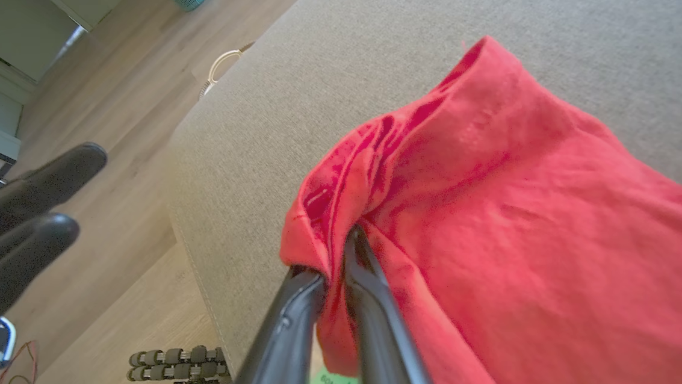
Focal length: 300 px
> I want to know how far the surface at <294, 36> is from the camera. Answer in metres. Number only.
0.285
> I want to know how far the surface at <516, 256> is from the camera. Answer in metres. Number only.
0.120
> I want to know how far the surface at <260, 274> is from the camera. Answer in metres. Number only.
0.200
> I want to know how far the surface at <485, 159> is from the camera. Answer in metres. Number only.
0.126
